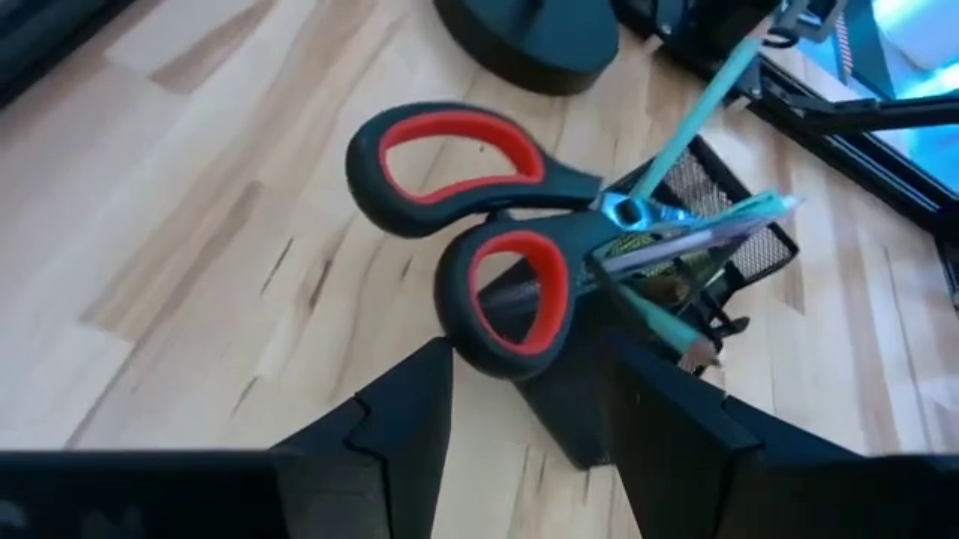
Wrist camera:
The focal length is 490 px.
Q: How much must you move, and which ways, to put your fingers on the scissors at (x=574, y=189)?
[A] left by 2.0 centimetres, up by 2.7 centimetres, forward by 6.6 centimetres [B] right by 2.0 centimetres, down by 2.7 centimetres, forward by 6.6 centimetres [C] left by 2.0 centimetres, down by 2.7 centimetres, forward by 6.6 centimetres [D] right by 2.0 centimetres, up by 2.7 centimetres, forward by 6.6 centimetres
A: D
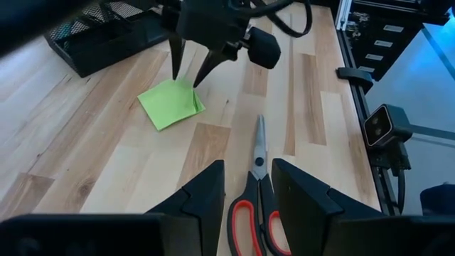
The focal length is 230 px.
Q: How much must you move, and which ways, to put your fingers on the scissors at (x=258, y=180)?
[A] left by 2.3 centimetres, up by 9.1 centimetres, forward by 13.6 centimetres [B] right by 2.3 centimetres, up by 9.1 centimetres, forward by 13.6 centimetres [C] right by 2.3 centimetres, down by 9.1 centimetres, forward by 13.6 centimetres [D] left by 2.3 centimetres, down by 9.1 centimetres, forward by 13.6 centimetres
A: C
